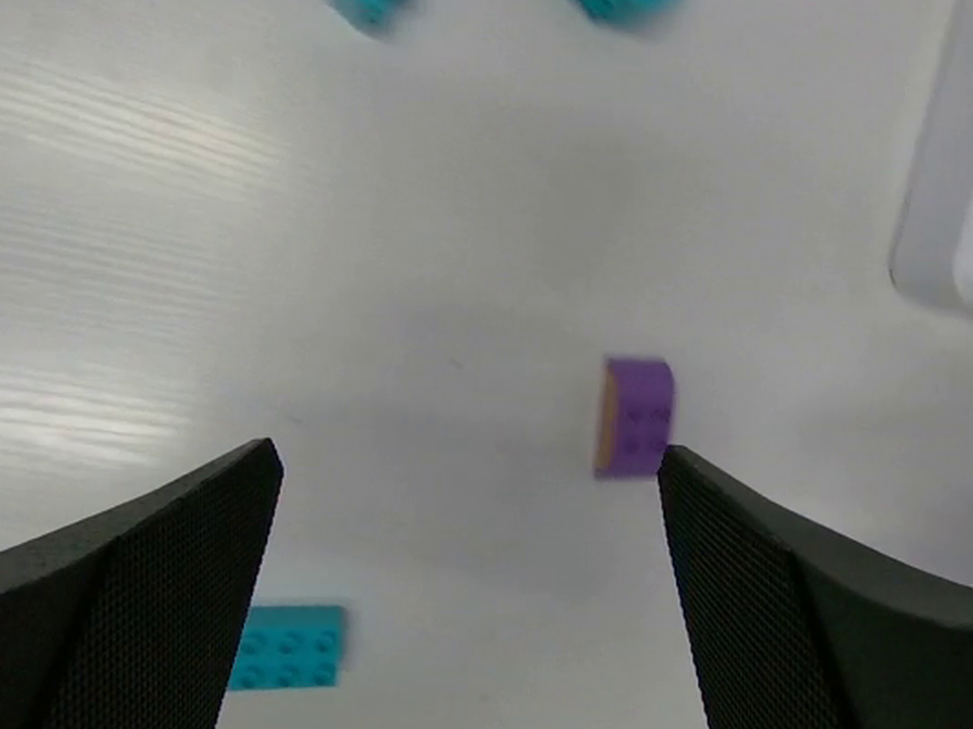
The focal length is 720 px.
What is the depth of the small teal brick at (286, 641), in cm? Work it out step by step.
True size ≈ 3.5 cm
Edges: (286, 607), (286, 687)
Size in pixels = 687 - 607 = 80 px
Distance from the camera = focal length * true size / size in pixels = 720 * 3.5 / 80 = 31.5 cm
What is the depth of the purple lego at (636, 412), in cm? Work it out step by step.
True size ≈ 5.8 cm
Edges: (630, 476), (642, 360)
Size in pixels = sqrt((642 - 630)^2 + (476 - 360)^2) = 117 px
Distance from the camera = focal length * true size / size in pixels = 720 * 5.8 / 117 = 35.7 cm
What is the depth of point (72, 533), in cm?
9.5
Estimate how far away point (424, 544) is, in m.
0.346
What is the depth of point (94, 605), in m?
0.084
